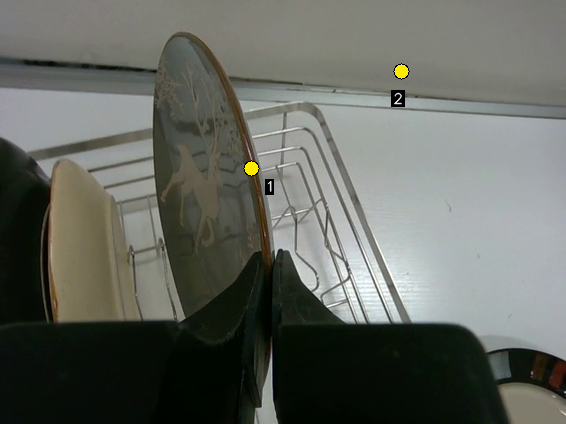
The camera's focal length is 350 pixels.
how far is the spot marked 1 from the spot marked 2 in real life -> 17.9 in.
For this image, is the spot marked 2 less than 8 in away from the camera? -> No.
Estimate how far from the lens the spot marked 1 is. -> 4.8 in.
